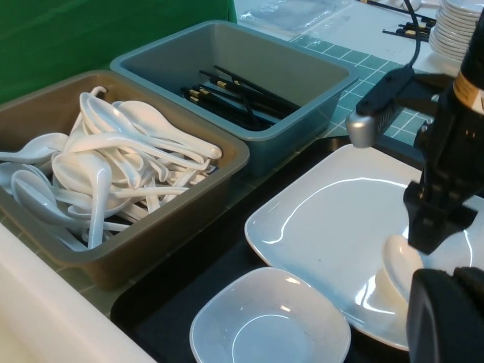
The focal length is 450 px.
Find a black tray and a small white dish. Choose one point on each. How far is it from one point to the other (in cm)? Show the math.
Black tray: at (155, 310), depth ≈ 44.4 cm
Small white dish: at (269, 321), depth ≈ 43.0 cm
Offset in the image plane ≈ 11.2 cm
Depth offset = 44.4 − 43.0 = 1.4 cm
Straight-line distance = √(offset in the image plane² + depth offset²) = √(11.2² + 1.4²) = 11.3 cm
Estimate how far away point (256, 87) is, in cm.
75.0
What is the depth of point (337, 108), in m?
0.729
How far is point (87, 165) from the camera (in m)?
0.490
